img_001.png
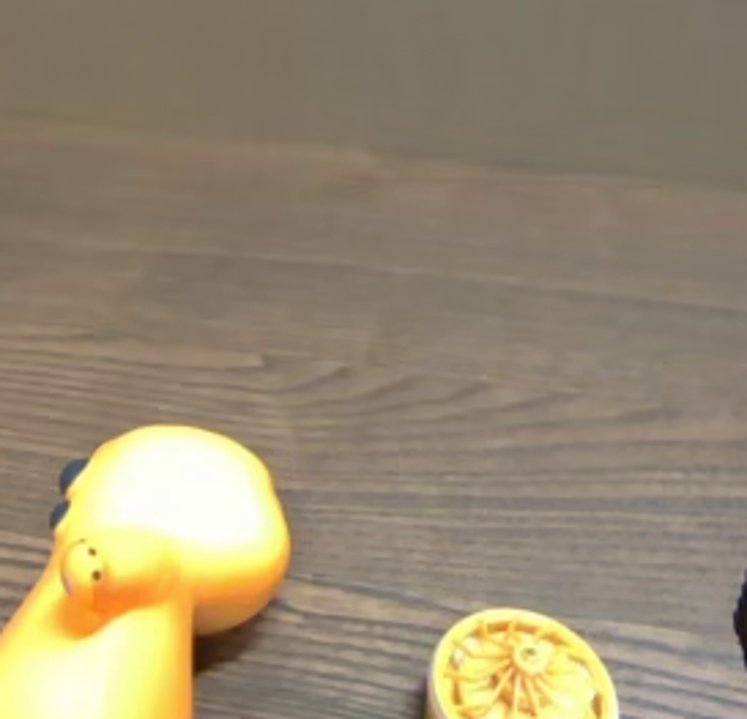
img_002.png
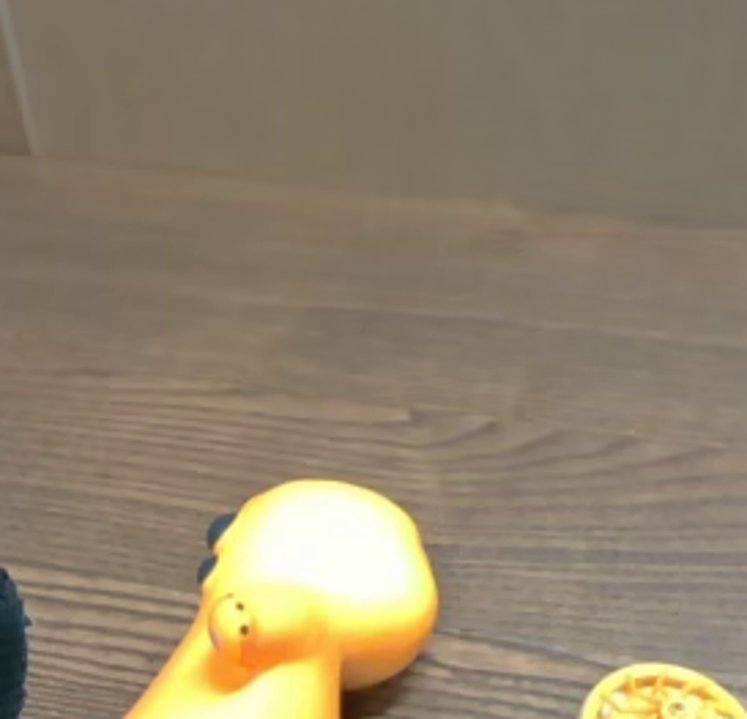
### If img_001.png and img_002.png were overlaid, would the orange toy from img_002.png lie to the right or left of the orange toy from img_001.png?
Right.

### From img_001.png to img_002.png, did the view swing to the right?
No.

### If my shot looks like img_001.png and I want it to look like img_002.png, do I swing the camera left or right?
Left.

